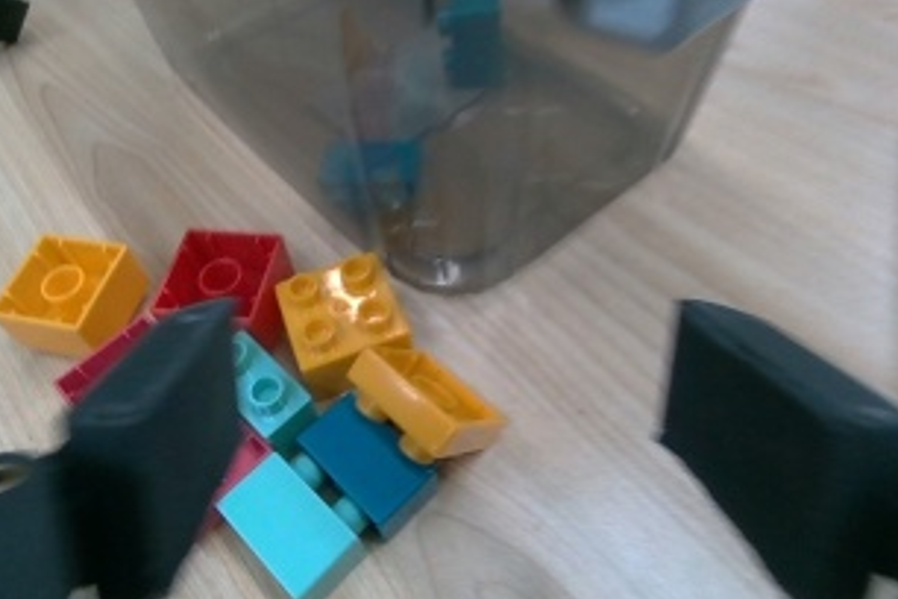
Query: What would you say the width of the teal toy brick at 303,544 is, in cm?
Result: 1.9 cm
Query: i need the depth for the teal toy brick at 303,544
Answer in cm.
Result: 14.6 cm
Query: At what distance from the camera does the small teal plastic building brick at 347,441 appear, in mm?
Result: 158 mm
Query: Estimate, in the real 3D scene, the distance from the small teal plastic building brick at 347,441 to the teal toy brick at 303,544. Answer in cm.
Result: 2.6 cm
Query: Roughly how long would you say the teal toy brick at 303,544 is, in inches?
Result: 1.3 in
